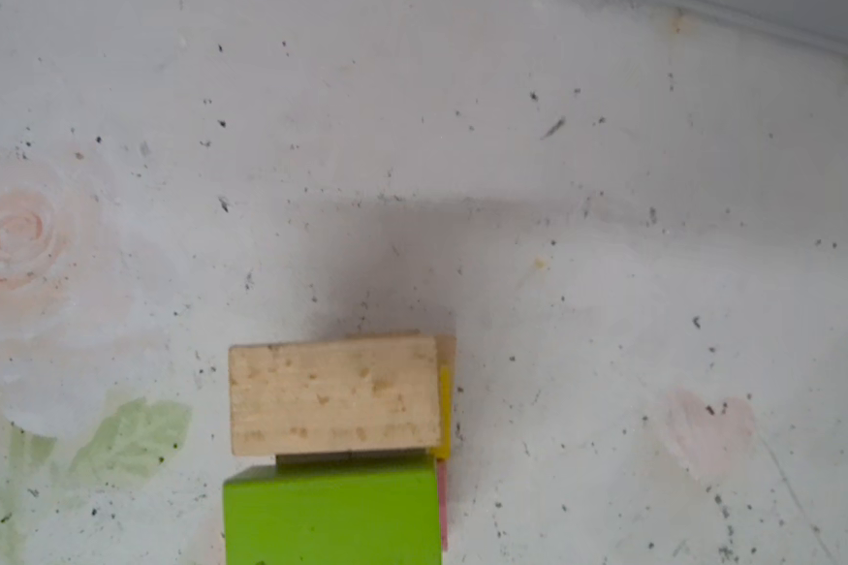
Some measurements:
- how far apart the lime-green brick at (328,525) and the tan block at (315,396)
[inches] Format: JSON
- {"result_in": 1.3}
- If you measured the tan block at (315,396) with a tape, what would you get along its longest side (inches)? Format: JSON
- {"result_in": 2.3}
